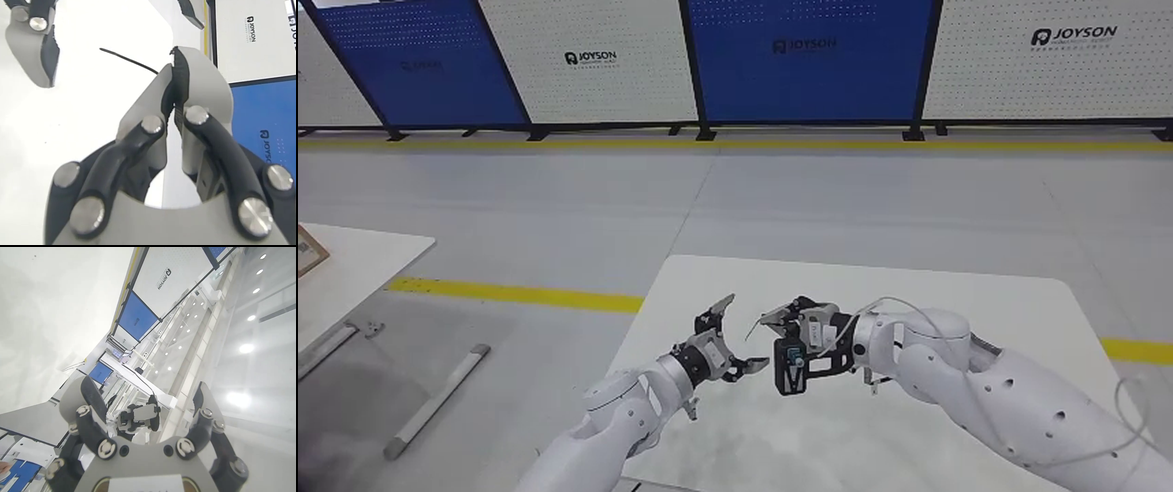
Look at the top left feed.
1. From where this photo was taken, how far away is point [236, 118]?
232.9 centimetres.
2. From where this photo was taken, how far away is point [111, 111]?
42.0 centimetres.
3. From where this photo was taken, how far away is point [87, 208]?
6.9 centimetres.
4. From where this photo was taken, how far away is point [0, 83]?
27.4 centimetres.
